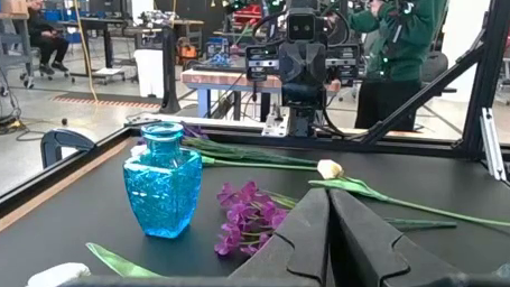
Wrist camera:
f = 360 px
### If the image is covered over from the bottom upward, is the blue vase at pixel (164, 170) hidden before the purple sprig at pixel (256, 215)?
No.

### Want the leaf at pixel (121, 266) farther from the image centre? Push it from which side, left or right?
Right.

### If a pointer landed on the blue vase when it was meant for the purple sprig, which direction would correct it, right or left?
Right.

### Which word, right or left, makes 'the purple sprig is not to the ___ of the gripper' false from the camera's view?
Left.

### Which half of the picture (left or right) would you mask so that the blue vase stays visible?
Right.

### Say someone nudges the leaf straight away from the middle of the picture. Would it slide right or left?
Left.

